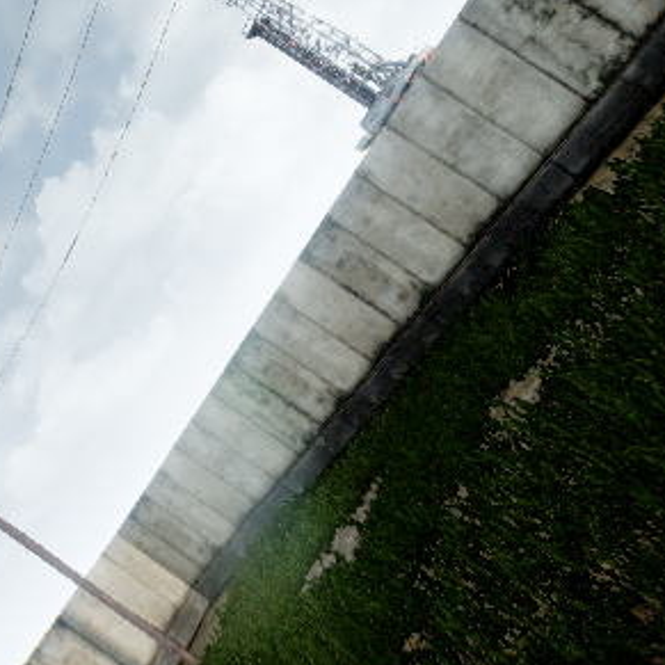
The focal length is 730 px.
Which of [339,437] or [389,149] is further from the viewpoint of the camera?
[339,437]

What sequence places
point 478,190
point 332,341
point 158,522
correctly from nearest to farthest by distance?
1. point 478,190
2. point 332,341
3. point 158,522

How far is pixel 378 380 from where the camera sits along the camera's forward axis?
17.7m

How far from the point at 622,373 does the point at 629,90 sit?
7.82m

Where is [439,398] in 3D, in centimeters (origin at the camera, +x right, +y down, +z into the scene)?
(182, 110, 1305)

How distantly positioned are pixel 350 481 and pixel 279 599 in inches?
105

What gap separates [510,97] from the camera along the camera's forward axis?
1393 centimetres

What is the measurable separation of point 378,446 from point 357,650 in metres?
6.24

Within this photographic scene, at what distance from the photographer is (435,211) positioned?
15378 mm

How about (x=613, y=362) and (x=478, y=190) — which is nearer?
(x=613, y=362)

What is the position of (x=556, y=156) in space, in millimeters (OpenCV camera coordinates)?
(4213, -3402, 14222)

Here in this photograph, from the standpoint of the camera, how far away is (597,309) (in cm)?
931

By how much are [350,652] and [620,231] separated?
21.3 feet

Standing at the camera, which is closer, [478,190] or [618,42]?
[618,42]

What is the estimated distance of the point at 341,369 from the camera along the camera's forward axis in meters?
17.9

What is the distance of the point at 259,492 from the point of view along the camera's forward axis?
20.6 meters

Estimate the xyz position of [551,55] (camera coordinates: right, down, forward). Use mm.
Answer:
(3933, -5055, 13406)

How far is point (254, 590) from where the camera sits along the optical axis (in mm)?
17703

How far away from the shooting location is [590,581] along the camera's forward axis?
224 inches

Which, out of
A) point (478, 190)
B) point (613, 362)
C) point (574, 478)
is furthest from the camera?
point (478, 190)

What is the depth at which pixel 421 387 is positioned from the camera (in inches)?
554

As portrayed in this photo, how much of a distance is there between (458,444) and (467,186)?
643 centimetres

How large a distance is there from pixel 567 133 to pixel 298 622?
9889 mm
